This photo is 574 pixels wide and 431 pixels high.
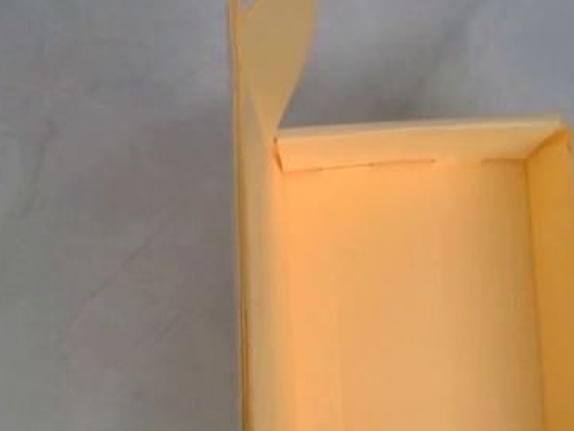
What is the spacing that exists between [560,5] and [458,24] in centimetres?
5.3

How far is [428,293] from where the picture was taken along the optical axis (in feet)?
0.831

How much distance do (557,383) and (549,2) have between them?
0.589ft

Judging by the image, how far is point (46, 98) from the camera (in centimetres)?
25.9

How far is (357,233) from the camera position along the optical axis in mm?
254

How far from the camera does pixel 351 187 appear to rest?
25.7 centimetres

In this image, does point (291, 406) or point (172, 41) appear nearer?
point (291, 406)

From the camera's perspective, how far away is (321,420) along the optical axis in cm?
24.3

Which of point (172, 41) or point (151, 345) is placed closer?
point (151, 345)

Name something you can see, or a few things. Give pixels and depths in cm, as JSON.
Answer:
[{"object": "paper box", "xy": [412, 326], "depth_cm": 25.2}]

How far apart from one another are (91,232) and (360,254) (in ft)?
0.364

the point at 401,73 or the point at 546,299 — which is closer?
the point at 546,299

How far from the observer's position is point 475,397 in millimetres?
249

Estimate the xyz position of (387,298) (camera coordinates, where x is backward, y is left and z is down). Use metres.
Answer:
(-0.252, -0.040, 0.034)

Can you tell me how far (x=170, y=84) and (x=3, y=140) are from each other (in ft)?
0.244

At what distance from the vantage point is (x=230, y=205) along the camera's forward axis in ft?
0.864

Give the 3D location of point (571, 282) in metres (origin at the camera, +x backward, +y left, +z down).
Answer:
(-0.229, -0.103, 0.025)

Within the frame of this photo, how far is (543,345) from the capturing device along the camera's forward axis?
0.248 m
